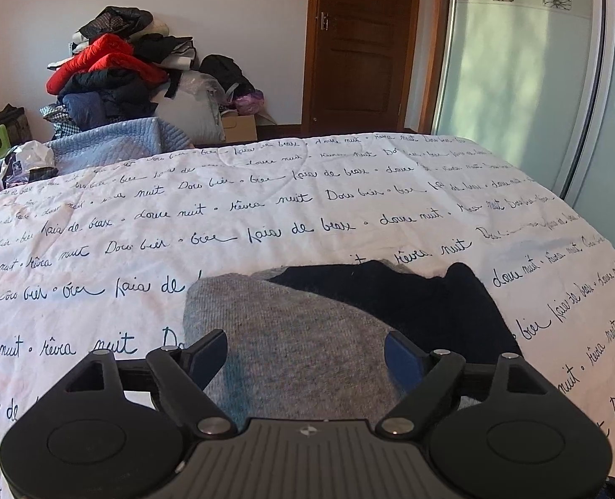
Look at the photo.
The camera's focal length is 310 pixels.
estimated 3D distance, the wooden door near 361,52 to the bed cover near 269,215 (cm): 230.7
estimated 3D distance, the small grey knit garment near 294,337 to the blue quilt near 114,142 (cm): 77.6
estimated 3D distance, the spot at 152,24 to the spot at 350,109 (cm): 162.9
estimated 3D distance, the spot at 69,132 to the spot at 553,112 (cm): 205.3
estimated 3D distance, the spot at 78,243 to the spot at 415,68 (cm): 266.5
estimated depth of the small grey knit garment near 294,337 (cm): 17.5
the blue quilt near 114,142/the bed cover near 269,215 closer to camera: bed cover
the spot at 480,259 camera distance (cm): 31.1
